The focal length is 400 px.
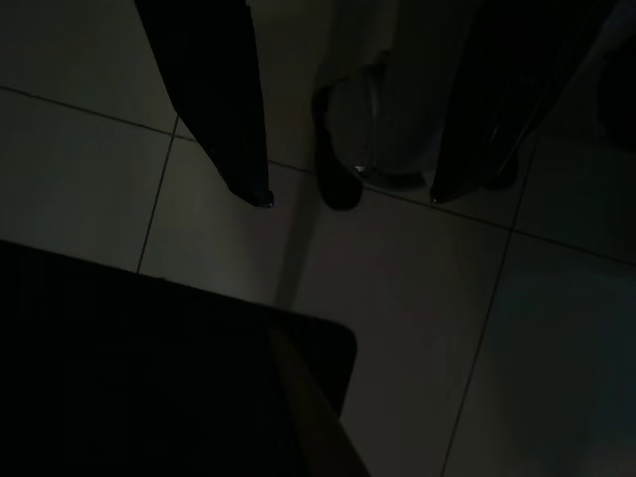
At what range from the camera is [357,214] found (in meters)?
0.677

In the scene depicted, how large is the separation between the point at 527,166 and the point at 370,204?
289 millimetres

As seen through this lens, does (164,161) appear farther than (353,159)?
Yes

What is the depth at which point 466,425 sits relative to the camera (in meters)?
0.716

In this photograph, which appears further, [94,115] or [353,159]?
[94,115]

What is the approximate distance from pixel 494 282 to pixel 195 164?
0.563 metres

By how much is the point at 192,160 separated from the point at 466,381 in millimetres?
623

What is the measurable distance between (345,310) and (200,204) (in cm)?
31.0

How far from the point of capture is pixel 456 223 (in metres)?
0.688

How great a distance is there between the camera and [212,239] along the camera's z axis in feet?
2.206

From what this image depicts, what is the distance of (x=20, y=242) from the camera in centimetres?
66.3

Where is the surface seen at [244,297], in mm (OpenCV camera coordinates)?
(-129, 86, 678)

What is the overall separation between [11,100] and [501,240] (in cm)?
87.2

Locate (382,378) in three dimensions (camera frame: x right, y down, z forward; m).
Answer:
(0.111, 0.233, 0.700)

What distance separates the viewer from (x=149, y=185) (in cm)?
66.4

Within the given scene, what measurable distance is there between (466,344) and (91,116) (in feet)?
2.497

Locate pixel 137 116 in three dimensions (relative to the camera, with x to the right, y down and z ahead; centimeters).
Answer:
(-30.7, -22.1, 65.5)

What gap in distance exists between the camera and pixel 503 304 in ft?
2.308

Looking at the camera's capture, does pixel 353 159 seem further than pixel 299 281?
No

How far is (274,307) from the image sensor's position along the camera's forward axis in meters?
0.681

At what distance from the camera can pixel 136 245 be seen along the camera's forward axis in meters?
0.670
